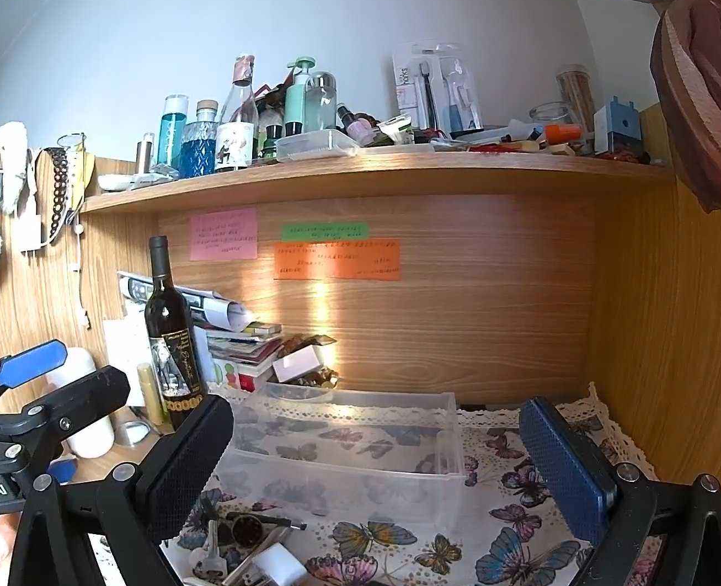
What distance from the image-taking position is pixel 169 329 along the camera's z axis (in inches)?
15.81

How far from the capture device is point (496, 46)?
43.5 cm

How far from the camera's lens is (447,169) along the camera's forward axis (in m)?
0.282

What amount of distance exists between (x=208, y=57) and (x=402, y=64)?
16.82 inches

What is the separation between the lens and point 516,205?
1.516 ft

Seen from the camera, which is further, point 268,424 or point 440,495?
point 268,424

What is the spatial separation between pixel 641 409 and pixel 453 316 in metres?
0.313

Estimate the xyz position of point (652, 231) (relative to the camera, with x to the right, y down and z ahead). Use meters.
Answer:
(0.327, -0.074, 0.275)

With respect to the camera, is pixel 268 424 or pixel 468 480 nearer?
pixel 468 480

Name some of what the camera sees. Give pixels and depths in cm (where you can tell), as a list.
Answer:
- cluttered shelf (374, 177)
- white plug adapter (280, 566): 19.6 cm
- butterfly-print cloth (523, 547): 22.0 cm
- clear plastic bin (352, 447)
- dark wine bottle (170, 337): 40.1 cm

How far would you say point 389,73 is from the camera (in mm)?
483

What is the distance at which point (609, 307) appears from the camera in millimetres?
389

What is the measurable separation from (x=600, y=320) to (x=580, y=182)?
22.8 centimetres

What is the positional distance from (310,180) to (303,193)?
4.30 inches

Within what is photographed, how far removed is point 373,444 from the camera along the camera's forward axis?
1.370 ft

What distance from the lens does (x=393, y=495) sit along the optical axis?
26.7 centimetres

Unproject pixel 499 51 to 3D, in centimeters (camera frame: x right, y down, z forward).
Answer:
(22.8, -41.4, 43.6)

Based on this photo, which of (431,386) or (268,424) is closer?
(268,424)
